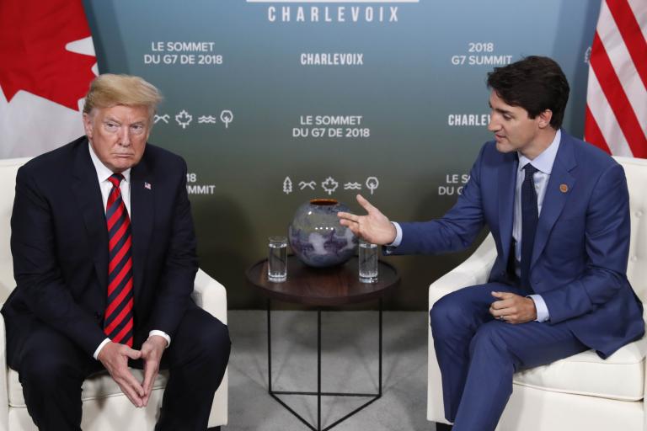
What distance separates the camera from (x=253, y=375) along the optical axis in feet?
11.3

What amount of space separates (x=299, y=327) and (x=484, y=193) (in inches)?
57.9

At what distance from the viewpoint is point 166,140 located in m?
3.90

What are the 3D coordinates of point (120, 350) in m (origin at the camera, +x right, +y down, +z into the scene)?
(-0.56, 0.38, 2.39)

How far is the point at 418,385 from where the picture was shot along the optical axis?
132 inches

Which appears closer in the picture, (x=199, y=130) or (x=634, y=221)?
(x=634, y=221)

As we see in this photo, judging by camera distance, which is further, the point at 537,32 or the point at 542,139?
the point at 537,32

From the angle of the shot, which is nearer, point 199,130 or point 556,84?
point 556,84

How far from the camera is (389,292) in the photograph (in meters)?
2.90

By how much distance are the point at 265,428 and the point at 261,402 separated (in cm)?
21

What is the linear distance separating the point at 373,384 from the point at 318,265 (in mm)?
617

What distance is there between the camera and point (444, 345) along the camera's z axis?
2.60 metres

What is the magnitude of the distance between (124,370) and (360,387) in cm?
121

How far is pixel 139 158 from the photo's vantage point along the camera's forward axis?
255 centimetres

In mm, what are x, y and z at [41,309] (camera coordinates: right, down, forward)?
(-810, 270, 2461)

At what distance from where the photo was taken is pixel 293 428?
300cm

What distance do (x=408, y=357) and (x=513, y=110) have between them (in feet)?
4.68

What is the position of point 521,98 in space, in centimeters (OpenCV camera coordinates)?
(59, -35, 254)

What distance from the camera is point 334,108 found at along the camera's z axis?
12.7ft

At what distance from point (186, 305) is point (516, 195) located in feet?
3.59

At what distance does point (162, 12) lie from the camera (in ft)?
12.4
